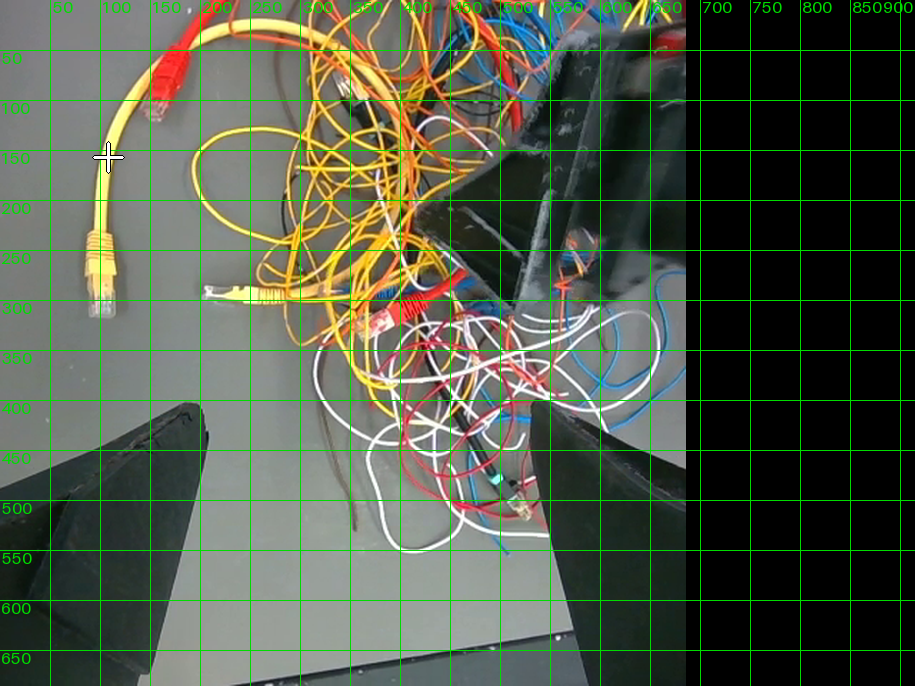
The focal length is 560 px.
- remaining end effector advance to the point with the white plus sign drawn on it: 18 cm.
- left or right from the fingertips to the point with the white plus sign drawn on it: Left.
